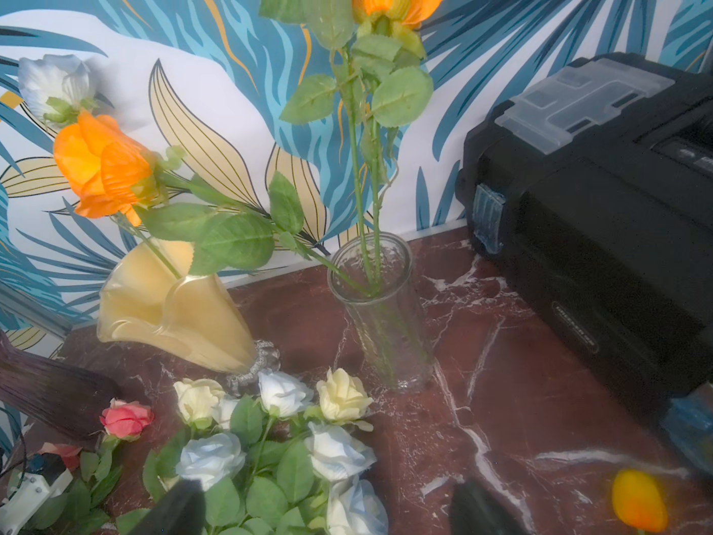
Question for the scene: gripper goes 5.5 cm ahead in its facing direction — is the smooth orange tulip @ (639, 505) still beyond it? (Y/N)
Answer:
Y.
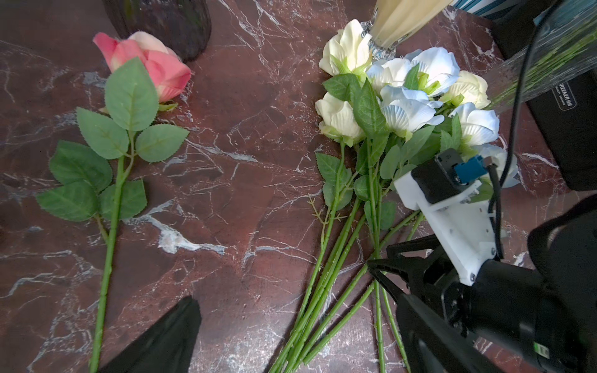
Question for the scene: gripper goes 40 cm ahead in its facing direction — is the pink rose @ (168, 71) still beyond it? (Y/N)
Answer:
N.
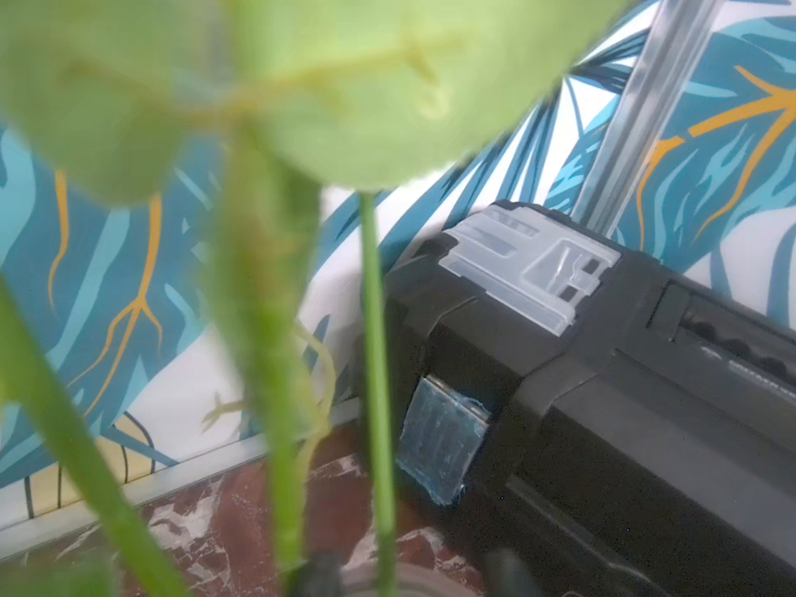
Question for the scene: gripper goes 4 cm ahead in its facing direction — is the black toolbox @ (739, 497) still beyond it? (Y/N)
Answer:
Y.
